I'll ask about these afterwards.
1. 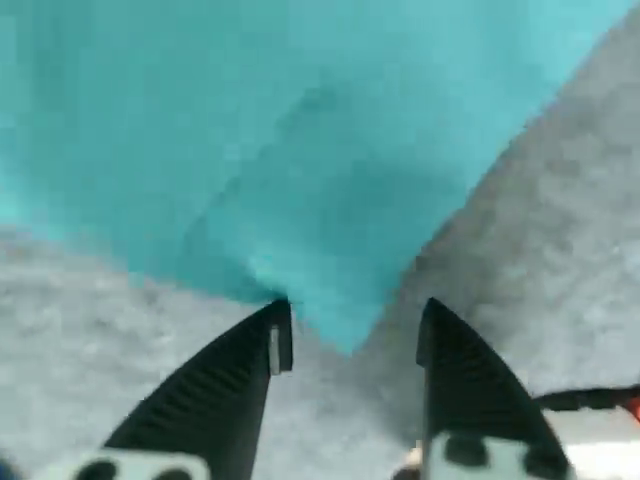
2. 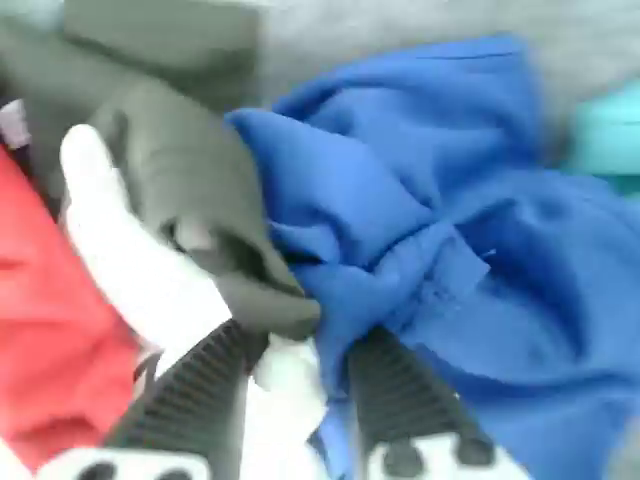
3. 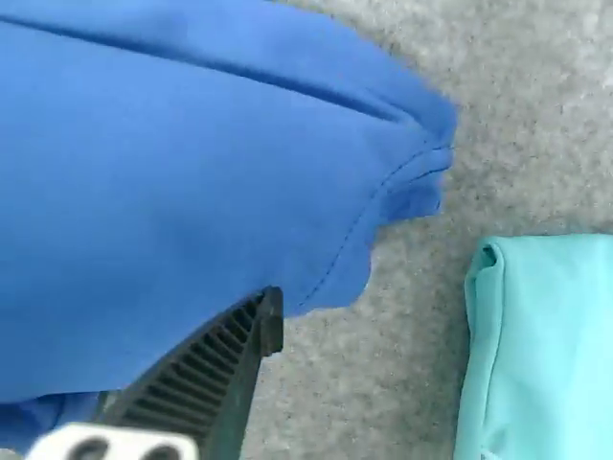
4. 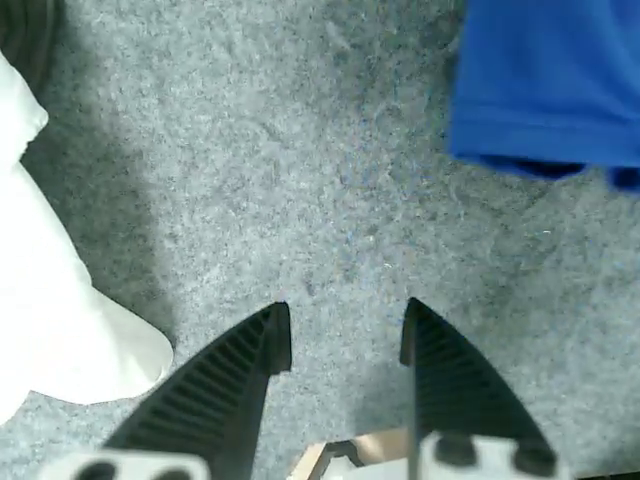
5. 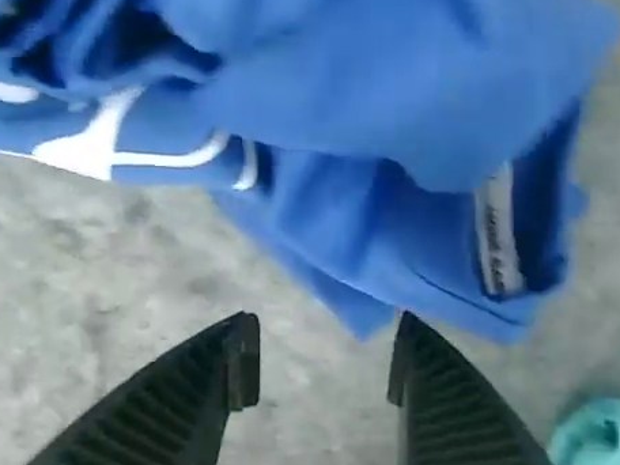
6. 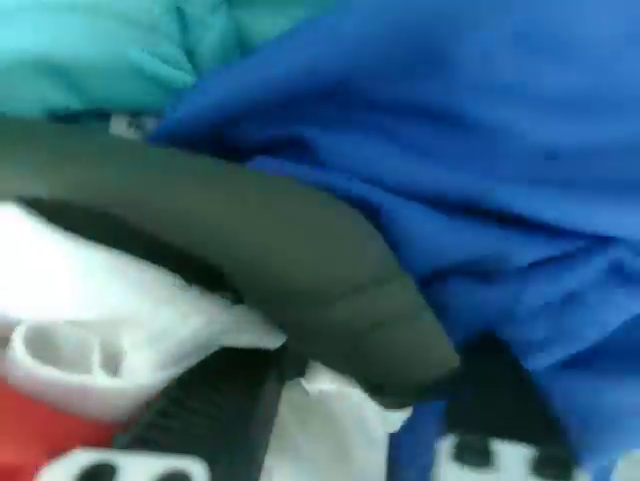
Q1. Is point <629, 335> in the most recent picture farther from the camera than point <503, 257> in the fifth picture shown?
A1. nope

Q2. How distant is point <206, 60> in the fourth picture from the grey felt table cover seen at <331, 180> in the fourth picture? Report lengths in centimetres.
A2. 7.2

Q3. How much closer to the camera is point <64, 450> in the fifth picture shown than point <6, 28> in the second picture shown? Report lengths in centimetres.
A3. 10.5

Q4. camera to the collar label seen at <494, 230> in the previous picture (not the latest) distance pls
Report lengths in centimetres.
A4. 16.7

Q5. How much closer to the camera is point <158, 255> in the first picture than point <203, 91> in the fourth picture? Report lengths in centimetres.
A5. 7.6

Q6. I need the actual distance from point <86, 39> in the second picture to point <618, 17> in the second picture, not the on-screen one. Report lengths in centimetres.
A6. 22.5

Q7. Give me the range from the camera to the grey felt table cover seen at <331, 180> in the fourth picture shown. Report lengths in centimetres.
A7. 20.5

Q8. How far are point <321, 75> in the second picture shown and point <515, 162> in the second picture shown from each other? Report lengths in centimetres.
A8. 8.7

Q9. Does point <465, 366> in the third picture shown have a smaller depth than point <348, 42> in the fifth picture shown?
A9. nope

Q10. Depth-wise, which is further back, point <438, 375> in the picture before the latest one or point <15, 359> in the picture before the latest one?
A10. point <15, 359> in the picture before the latest one

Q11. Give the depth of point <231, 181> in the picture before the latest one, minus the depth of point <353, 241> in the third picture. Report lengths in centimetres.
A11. -2.5

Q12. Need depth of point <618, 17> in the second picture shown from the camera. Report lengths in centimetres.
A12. 18.3

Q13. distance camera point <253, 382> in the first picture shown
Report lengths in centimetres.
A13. 10.1

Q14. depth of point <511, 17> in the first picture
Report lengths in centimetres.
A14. 9.6

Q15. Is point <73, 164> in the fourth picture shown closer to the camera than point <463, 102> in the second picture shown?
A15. nope

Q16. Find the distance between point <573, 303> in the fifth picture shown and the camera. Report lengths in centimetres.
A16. 20.3

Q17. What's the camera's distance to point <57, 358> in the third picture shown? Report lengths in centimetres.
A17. 16.4

